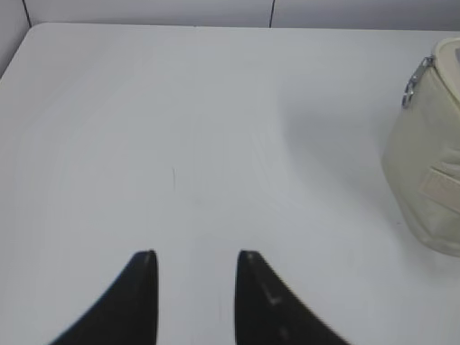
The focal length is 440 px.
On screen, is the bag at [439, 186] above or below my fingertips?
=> The bag at [439, 186] appears above the fingertips in the image.
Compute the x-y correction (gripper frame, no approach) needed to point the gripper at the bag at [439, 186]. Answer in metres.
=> Aligning the claw with the bag at [439, 186] in the tool frame takes 0.202 m to the right and 0.074 m down.
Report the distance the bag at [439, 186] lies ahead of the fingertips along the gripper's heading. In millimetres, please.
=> Something like 236 mm.
